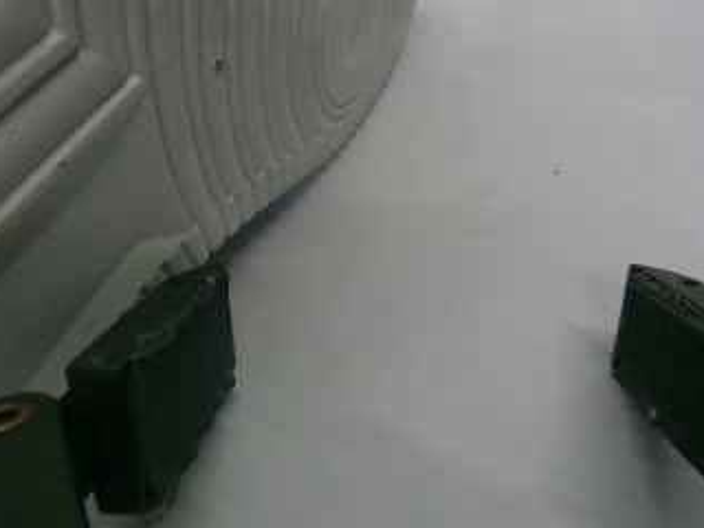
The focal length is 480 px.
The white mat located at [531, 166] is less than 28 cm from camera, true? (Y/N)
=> Y
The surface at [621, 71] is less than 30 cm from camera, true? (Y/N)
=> Y
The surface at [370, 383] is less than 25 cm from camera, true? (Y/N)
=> Y
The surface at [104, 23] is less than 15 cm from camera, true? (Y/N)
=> Y
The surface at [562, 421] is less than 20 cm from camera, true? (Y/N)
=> Y
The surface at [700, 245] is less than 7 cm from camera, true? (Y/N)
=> N
